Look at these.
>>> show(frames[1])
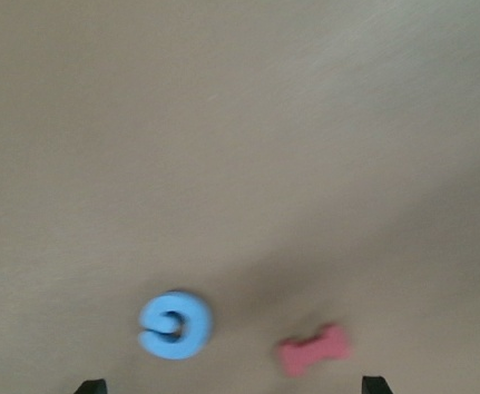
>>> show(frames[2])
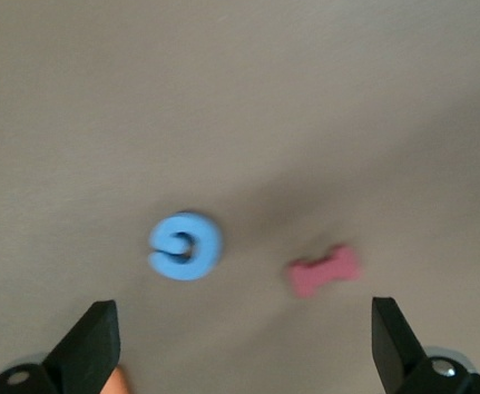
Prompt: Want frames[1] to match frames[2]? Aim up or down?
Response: Down.

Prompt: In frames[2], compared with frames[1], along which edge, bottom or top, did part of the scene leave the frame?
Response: Top.

